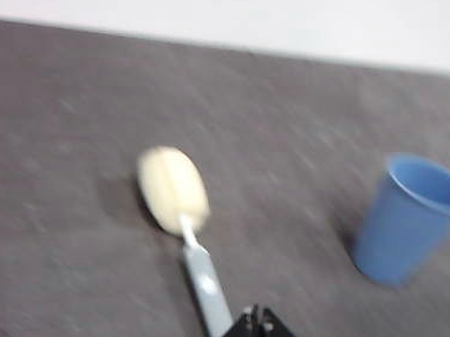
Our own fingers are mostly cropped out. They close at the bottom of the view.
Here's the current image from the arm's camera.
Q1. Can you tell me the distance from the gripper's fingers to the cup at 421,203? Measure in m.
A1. From the fingertips, the distance to the cup at 421,203 comes to 0.349m.

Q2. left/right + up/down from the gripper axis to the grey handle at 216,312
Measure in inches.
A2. The alignment correction needed for the grey handle at 216,312 in the gripper frame is 1.2in to the left and 5.3in down.

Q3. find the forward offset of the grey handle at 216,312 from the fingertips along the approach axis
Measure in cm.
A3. Counting only the direction the gripper points, the grey handle at 216,312 is ahead of the jaw tips by 23.4cm.

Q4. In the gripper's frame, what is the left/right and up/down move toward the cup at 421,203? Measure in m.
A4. In the tool frame, pointing the fingers straight at the cup at 421,203 calls for a shift of 0.137m to the right and 0.074m down.

